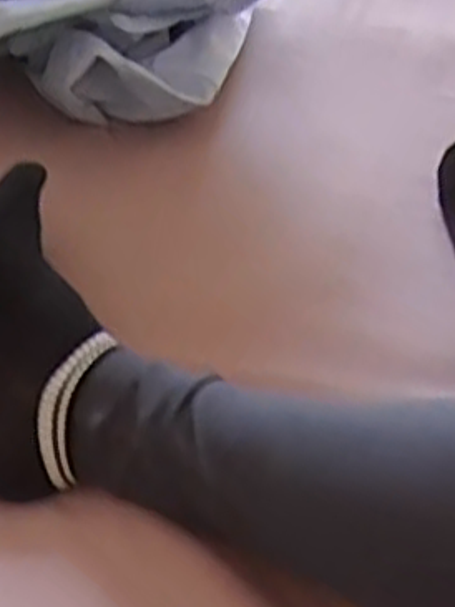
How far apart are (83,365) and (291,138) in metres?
0.29

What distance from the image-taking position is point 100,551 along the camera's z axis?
57.2cm

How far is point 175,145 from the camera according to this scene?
770 millimetres

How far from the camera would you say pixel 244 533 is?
0.55m

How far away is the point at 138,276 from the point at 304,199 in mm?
142

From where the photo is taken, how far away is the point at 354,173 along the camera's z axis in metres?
0.78

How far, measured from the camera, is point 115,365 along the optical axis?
1.993ft

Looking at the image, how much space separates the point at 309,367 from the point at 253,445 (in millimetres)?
140

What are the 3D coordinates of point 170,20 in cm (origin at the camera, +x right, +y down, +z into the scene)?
(-4.5, -22.1, 79.6)

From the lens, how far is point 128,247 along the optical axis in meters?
0.73

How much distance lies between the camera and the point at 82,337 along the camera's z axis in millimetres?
628

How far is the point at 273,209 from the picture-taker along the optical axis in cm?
75.4

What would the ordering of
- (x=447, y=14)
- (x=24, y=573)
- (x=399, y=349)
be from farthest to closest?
(x=447, y=14)
(x=399, y=349)
(x=24, y=573)

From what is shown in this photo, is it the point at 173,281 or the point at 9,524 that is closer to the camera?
the point at 9,524

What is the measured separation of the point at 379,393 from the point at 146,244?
0.20 meters

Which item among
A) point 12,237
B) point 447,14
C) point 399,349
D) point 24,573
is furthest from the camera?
point 447,14

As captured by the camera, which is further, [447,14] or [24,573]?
[447,14]

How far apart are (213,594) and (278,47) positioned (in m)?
0.48

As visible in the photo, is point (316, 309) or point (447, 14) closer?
point (316, 309)

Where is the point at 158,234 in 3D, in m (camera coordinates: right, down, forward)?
(-0.050, -0.050, 0.729)

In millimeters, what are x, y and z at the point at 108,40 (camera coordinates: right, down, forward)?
(-89, -195, 752)

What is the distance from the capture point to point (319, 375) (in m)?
0.67

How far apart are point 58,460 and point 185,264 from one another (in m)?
0.18
